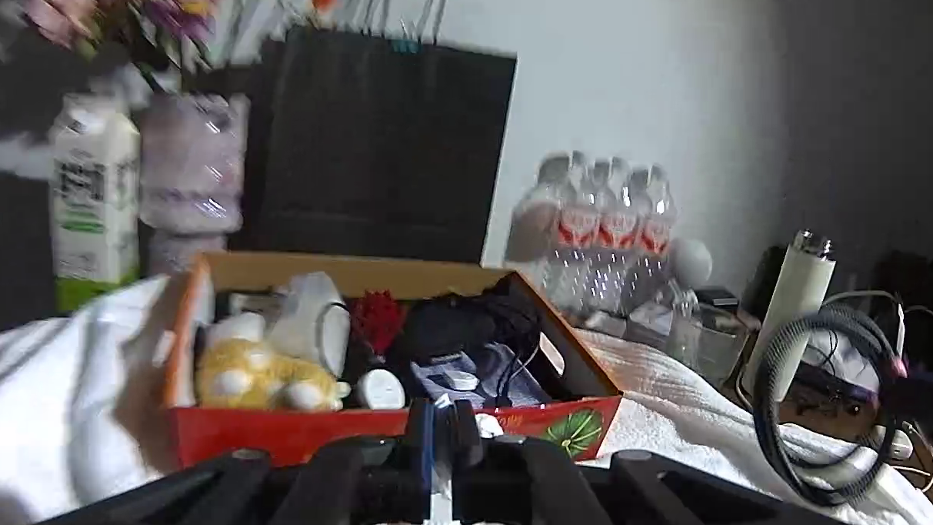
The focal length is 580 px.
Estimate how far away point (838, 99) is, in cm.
81.5
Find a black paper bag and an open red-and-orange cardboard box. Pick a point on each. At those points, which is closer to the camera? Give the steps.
Black paper bag: at (386, 147), depth ≈ 60.6 cm
Open red-and-orange cardboard box: at (308, 430), depth ≈ 34.7 cm
Depths: 34.7 < 60.6
Answer: open red-and-orange cardboard box
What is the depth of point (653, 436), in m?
0.477
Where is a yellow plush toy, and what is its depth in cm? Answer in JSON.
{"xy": [263, 371], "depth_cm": 38.5}
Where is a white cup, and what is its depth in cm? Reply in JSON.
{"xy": [311, 322], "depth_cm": 43.9}
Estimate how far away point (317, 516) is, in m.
0.072
